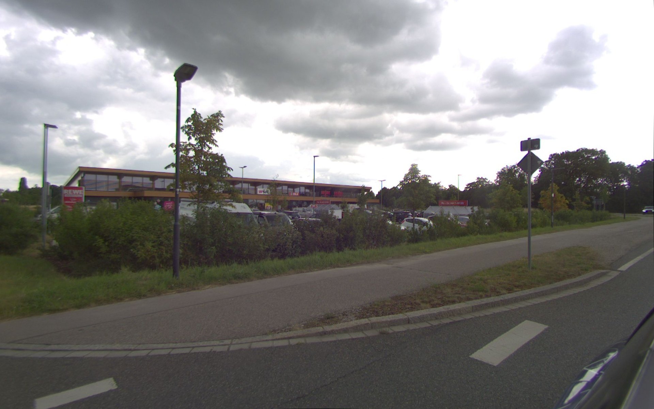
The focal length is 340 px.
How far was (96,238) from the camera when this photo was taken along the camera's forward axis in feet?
34.2

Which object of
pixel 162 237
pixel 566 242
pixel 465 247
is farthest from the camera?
pixel 566 242

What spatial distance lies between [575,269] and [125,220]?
11452mm

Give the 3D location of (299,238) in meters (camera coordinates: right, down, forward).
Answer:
(-0.98, 1.56, 14.44)

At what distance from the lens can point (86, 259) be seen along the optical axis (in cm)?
1060

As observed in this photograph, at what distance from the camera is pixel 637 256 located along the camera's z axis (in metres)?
9.28

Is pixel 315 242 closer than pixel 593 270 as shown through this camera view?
No

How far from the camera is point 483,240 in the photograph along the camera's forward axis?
14756 mm

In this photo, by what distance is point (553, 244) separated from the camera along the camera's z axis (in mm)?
13403

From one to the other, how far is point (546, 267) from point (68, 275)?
12814 millimetres

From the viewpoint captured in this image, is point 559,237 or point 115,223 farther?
point 559,237

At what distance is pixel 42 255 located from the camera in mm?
13433

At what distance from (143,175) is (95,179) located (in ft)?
25.9

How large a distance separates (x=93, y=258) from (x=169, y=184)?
343 centimetres

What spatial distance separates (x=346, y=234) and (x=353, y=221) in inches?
21.6

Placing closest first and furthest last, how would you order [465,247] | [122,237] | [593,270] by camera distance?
[593,270], [122,237], [465,247]

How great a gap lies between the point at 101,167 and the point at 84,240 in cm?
5890

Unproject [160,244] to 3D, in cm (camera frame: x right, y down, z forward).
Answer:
(-499, 130, 1039)

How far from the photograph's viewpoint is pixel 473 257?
1011 cm

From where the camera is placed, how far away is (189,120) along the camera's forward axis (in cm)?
1187

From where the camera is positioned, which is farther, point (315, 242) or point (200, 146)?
point (315, 242)

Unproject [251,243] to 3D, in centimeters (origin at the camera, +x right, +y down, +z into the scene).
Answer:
(-210, 121, 997)

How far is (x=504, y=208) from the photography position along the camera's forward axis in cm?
2543
